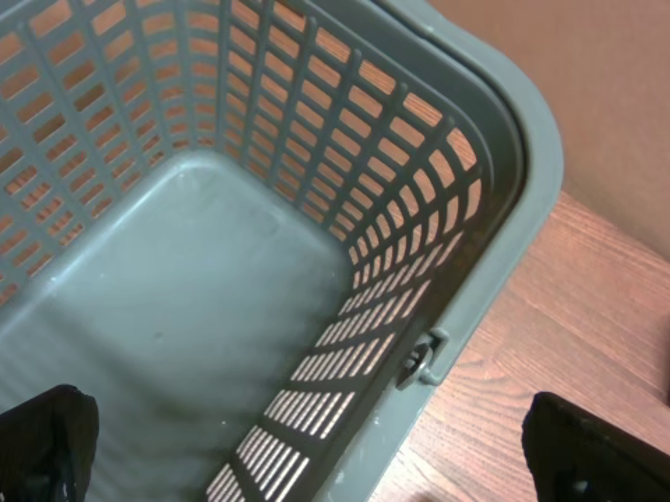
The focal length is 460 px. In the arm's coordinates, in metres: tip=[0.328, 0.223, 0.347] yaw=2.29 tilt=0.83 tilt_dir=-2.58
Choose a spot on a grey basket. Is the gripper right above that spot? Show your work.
Grey basket: pixel (492, 154)
Spot straight below the gripper: (238, 420)
Gap right in the picture ~ 0.118 m
Gap up in the picture ~ 0.136 m
Picture right, in the arm's axes = (cos(yaw), sin(yaw)) = (cos(2.29), sin(2.29)) = (-0.659, 0.752)
Picture up, in the arm's axes = (-sin(yaw), cos(yaw)) = (-0.752, -0.659)
Move = gap right * picture right + gap up * picture up = 0.118 * (-0.659, 0.752) + 0.136 * (-0.752, -0.659) = (-0.180, -0.001) m
Goal = tip + move = (0.328, 0.223) + (-0.180, -0.001) = (0.148, 0.222) m
Distance to move = sqrt((-0.180)**2 + (-0.001)**2) = 0.180 m
Lined up (within 0.02 m)? 0.180 >= 0.02, so no
